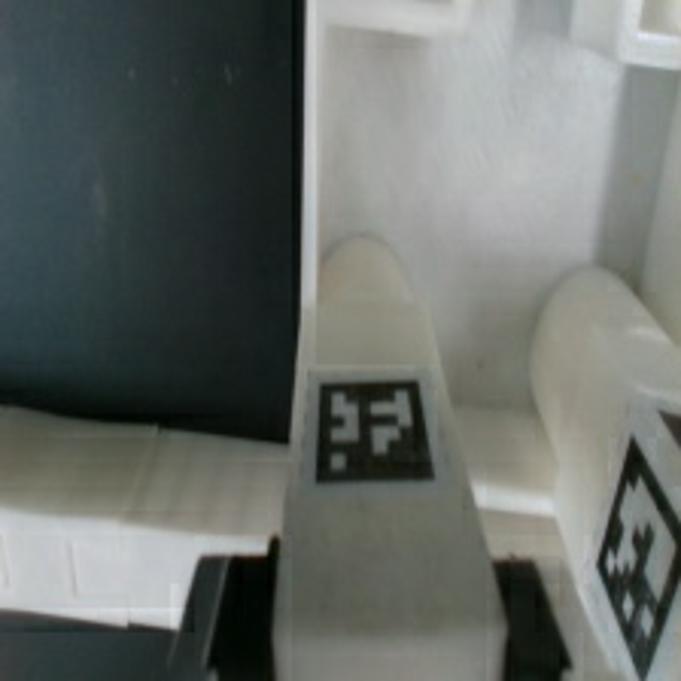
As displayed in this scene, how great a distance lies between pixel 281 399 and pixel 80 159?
2.82 inches

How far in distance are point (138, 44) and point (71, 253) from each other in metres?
0.043

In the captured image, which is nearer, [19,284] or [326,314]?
[326,314]

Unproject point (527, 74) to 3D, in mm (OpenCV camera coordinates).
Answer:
(50, -40, 132)

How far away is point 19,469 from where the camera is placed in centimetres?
14.1

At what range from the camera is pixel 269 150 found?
5.49 inches

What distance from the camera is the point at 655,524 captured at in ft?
0.304

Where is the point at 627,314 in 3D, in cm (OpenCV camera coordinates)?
(7.5, -0.3, 12.8)

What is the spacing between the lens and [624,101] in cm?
13.3

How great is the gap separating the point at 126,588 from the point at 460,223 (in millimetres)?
112

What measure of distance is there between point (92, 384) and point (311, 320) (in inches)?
3.77

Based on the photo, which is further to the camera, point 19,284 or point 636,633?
point 19,284

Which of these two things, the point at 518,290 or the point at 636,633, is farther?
the point at 518,290

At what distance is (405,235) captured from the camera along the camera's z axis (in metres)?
0.143

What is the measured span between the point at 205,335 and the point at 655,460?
0.398 ft

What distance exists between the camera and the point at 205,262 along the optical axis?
147 mm

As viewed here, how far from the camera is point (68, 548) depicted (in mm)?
132

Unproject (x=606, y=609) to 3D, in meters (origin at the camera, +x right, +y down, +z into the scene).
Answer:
(0.056, 0.033, 0.104)

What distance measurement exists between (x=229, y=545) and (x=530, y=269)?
0.098 meters

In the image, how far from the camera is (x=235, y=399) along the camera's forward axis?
6.20 inches

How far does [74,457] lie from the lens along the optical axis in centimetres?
14.6
